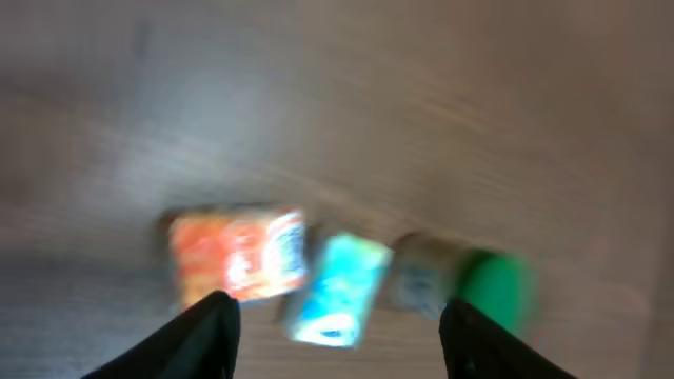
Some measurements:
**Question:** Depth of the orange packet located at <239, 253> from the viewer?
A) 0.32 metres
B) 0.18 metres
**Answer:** B

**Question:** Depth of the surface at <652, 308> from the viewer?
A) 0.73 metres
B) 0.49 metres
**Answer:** A

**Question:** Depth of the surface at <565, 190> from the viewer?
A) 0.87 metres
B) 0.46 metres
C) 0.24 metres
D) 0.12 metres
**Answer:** B

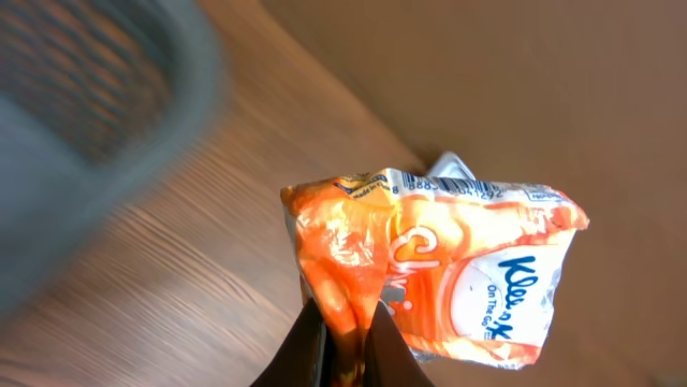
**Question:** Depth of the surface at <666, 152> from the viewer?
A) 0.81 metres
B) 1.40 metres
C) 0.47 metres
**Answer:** C

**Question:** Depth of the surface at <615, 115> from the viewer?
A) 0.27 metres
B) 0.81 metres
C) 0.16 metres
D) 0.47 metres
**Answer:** D

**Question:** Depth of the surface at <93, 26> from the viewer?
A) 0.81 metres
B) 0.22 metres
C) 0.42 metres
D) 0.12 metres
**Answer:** C

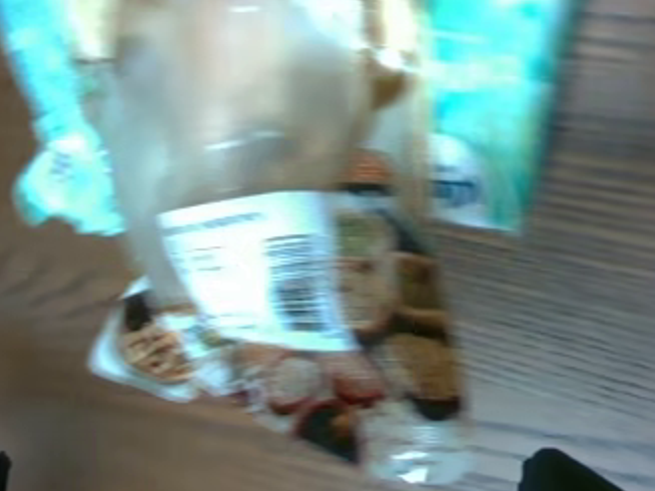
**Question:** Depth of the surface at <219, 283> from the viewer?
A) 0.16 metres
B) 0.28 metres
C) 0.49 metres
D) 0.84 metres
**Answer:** A

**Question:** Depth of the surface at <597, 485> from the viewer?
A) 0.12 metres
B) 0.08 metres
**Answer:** B

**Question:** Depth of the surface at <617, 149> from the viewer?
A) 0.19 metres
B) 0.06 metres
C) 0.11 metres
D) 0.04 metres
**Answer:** A

